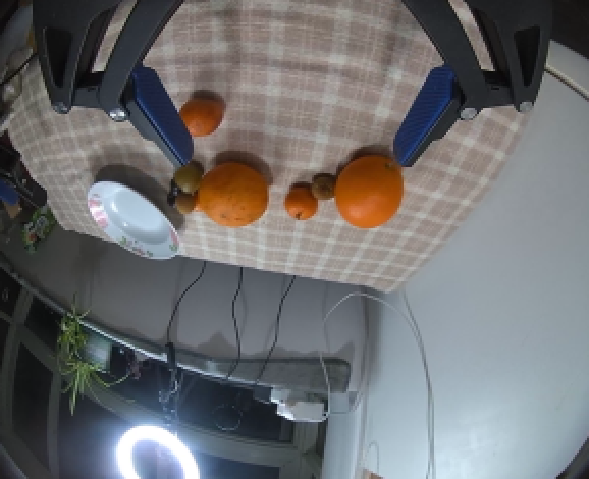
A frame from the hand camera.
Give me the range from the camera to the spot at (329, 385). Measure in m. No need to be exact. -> 0.46
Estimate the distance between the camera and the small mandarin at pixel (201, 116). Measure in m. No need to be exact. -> 0.17
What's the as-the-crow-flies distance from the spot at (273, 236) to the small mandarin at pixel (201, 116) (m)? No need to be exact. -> 0.20
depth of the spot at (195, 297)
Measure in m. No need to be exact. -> 0.56
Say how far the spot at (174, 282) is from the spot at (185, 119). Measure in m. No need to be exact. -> 0.51
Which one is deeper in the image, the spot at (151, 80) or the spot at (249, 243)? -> spot at (249, 243)
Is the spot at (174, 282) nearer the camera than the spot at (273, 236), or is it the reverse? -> spot at (273, 236)
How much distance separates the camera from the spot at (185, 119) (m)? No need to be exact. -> 0.17
